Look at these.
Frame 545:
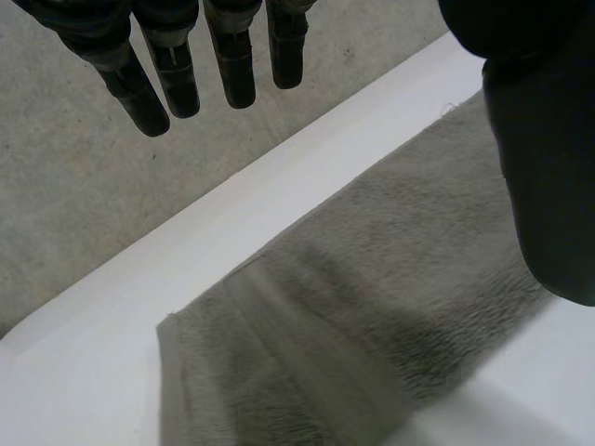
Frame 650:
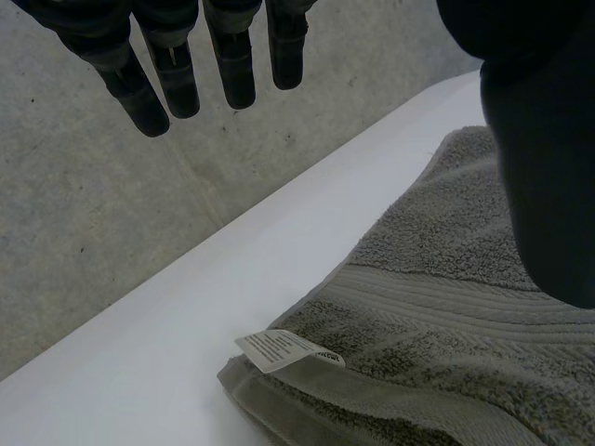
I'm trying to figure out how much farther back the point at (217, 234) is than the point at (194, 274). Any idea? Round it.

Approximately 14 centimetres

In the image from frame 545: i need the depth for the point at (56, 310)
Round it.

Approximately 53 centimetres

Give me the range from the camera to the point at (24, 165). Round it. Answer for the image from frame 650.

Approximately 53 centimetres

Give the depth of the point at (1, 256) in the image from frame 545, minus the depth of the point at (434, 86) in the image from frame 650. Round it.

-35 centimetres

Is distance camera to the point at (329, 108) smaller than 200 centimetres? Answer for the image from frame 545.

Yes

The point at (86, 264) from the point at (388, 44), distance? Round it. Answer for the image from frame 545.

Approximately 71 centimetres

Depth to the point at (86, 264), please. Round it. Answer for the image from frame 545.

Approximately 60 centimetres

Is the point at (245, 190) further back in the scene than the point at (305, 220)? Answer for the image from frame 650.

Yes

